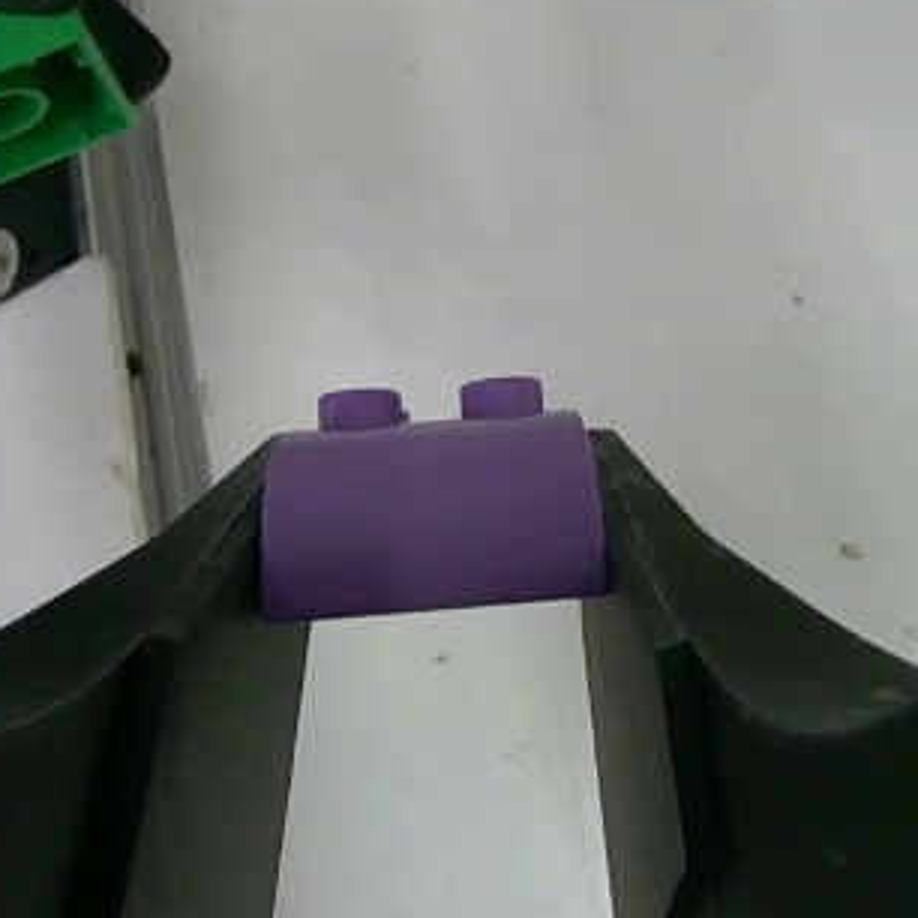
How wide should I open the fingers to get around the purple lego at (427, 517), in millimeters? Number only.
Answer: 18
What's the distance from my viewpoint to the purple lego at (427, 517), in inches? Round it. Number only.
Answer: 4
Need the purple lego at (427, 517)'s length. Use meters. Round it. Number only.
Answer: 0.03
